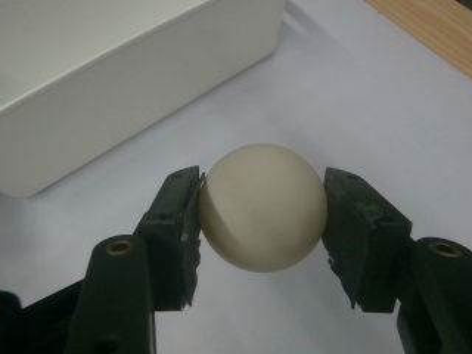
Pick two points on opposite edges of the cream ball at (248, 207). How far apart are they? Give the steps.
Physical span: about 3.7 cm
Edge pixels: (201, 207), (326, 207)
Apparent span = 326 - 201 = 125 px
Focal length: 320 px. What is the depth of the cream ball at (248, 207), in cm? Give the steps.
Distance = focal length * physical span / apparent span = 320 * 3.7 / 125 = 9.5 cm
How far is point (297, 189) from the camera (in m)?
0.091
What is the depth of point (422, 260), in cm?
6.3
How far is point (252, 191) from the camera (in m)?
0.091
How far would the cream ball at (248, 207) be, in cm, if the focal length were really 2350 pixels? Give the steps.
Distance = focal length * physical span / apparent span = 2350 * 3.7 / 125 = 69.6 cm
